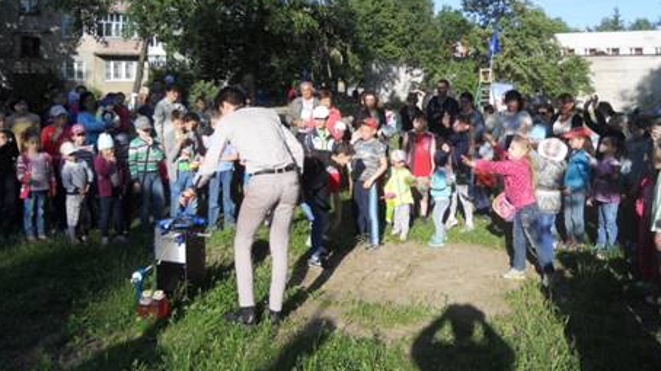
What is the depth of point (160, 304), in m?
5.043
